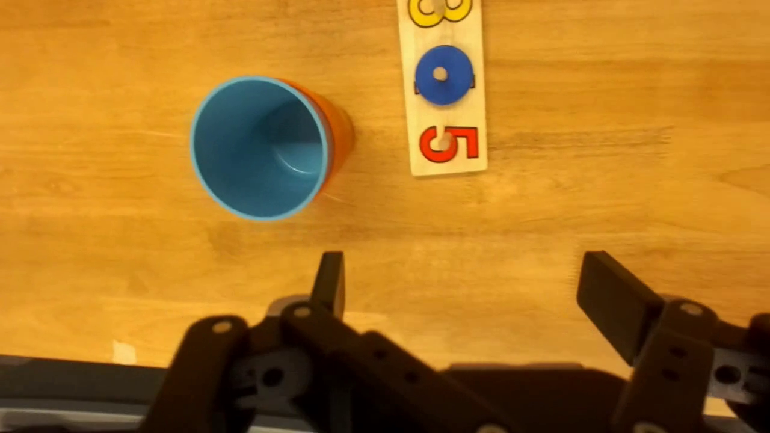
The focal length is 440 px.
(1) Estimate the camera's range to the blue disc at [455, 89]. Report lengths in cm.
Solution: 29.1
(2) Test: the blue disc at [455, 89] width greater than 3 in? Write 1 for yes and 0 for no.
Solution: 0
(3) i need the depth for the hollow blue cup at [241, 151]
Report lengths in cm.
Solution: 28.9
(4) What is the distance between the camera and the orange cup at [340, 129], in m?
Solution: 0.284
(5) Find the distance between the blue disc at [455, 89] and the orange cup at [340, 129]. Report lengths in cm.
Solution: 8.1
